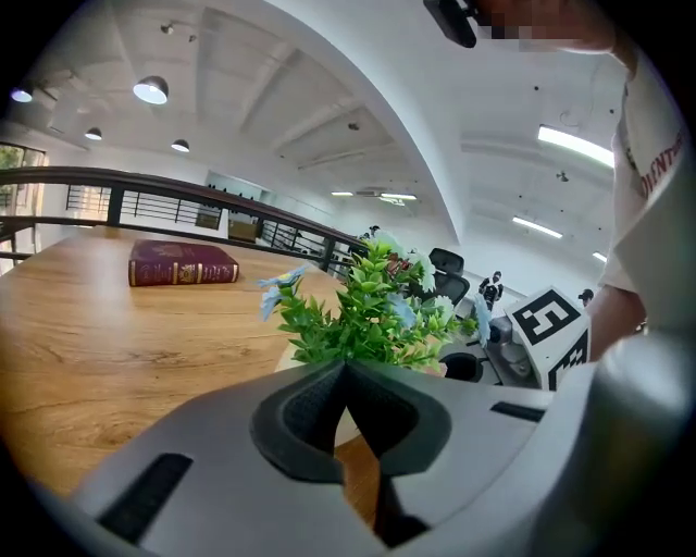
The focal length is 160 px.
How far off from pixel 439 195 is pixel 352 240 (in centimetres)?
188.2

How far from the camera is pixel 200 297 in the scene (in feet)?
0.757

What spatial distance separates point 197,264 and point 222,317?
0.130m

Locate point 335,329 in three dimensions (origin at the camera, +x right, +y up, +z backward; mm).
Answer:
(-6, -39, -123)

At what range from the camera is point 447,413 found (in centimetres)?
4.5

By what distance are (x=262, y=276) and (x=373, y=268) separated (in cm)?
40.7

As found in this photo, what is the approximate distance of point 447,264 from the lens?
1.179 metres

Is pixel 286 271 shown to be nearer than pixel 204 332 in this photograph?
No

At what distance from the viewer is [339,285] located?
665mm

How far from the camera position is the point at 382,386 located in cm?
7.0

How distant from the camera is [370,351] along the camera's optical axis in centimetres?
12.4

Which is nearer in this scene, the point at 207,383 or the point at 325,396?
the point at 325,396

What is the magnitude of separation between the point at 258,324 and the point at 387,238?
0.759 feet

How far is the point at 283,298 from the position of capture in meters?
0.107

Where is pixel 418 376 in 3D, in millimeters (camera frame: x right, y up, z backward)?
(39, -52, -74)

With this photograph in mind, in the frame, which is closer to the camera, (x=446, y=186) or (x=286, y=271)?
(x=286, y=271)

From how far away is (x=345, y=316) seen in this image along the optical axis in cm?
12.4
